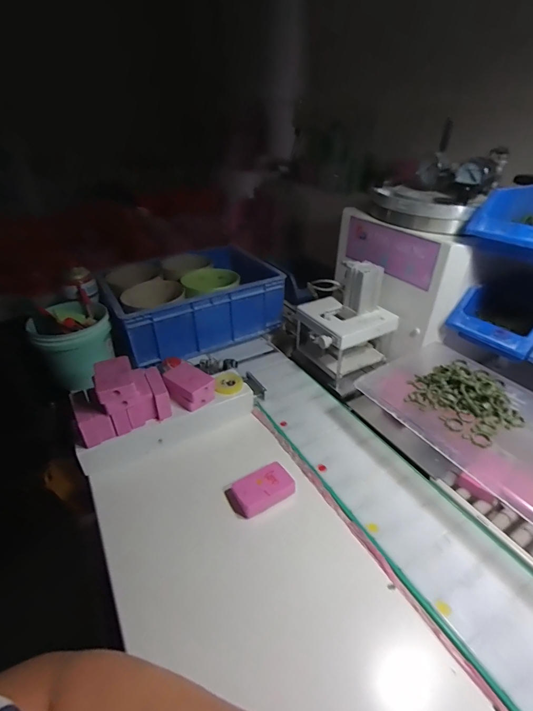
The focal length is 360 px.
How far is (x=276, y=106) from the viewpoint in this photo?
1401 mm

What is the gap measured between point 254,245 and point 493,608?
1.142 m

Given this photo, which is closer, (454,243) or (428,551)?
(428,551)

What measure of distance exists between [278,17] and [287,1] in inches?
1.80

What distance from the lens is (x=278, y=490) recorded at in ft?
1.441

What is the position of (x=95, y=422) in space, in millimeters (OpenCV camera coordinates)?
(-217, 84, 457)

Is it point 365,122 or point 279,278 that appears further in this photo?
point 365,122

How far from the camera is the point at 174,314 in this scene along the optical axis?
0.640 meters

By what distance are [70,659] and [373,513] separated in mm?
320

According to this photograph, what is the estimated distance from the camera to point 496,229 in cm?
47.3

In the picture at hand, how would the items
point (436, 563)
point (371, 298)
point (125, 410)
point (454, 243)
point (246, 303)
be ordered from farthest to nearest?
1. point (246, 303)
2. point (371, 298)
3. point (454, 243)
4. point (125, 410)
5. point (436, 563)

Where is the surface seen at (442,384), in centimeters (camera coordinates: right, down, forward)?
(22.3, 3.6, 45.7)

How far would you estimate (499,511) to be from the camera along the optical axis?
446mm

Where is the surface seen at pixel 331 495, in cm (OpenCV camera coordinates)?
(8.1, 17.6, 45.2)

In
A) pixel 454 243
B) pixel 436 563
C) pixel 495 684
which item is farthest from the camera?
pixel 454 243

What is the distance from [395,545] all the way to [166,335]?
0.485 m

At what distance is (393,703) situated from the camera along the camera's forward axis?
65.3 centimetres

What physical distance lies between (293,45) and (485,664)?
5.508ft

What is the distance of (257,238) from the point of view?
49.52 inches

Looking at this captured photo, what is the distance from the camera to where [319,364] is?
64.6 cm

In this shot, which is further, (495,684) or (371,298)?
(371,298)

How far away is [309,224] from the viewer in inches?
45.20

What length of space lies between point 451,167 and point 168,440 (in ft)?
2.046
